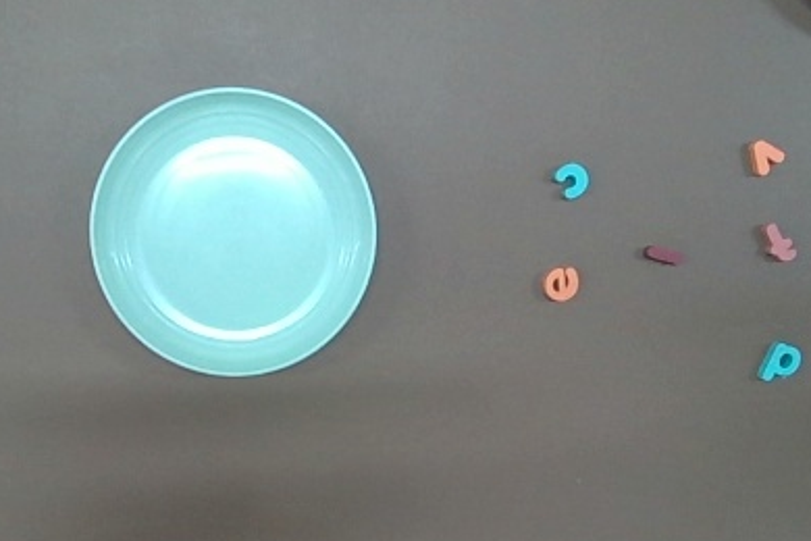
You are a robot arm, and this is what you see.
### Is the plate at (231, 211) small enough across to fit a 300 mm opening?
yep

